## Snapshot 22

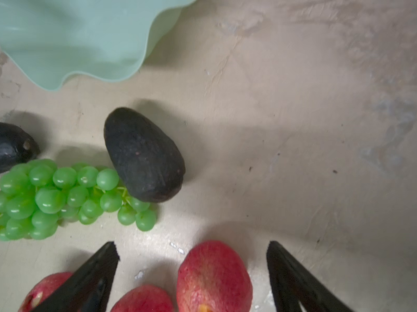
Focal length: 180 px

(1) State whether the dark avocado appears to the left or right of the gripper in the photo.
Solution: left
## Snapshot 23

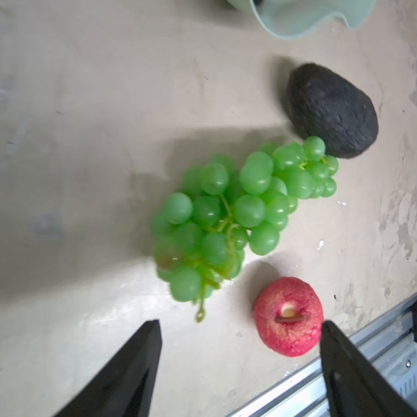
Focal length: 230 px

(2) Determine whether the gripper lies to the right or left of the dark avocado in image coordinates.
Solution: left
